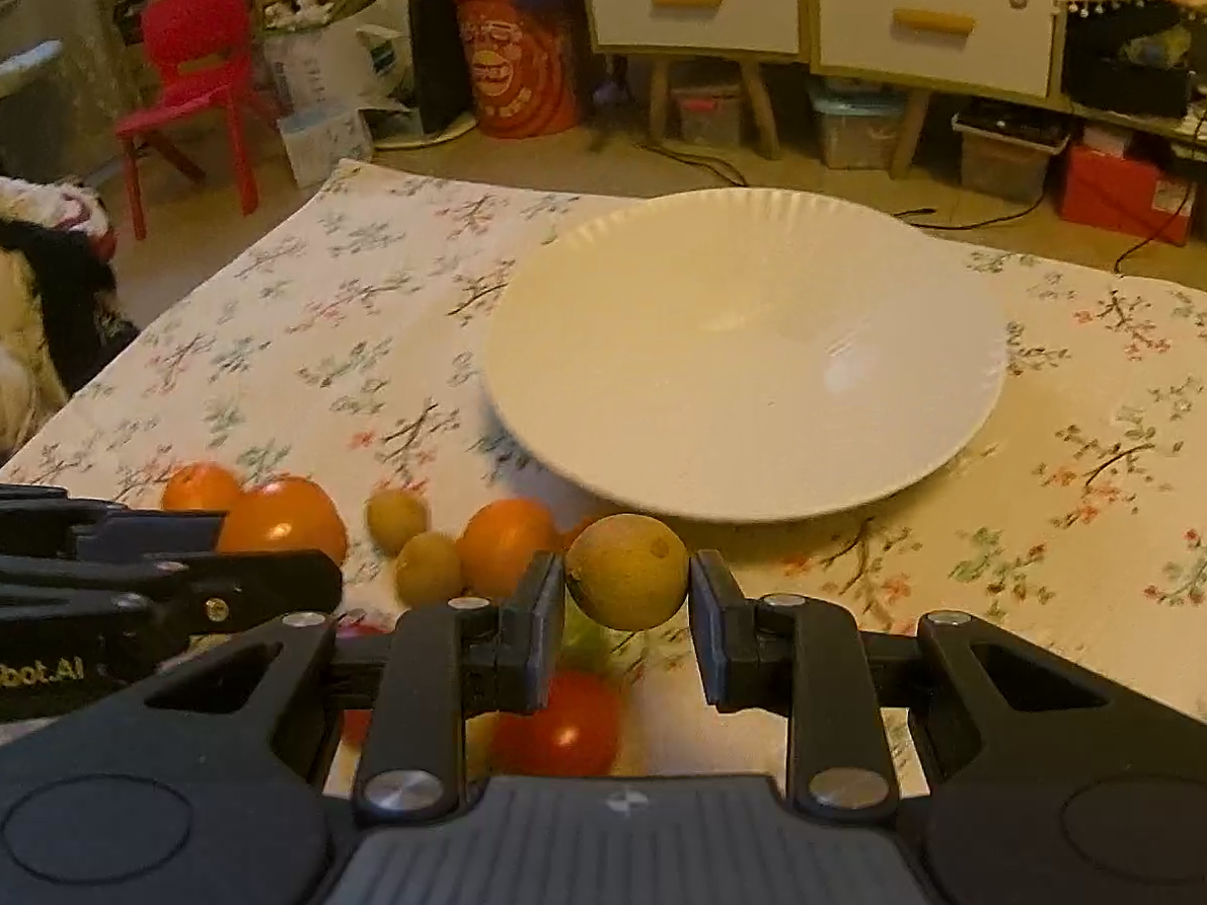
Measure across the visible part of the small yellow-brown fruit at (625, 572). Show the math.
Physical size ~ 2.2 cm
Edges: (616, 631), (635, 515)
Apparent size = sqrt((635 - 616)**2 + (631 - 515)**2) = 118 px
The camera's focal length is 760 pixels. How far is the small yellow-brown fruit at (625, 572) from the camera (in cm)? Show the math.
Distance from the camera = focal length * physical size / apparent size = 760 * 2.2 / 118 = 14.2 cm
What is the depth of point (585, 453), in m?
0.259
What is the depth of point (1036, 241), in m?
0.975
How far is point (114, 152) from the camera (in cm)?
175.8
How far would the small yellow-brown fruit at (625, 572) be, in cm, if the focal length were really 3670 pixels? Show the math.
Distance from the camera = focal length * physical size / apparent size = 3670 * 2.2 / 118 = 68.4 cm
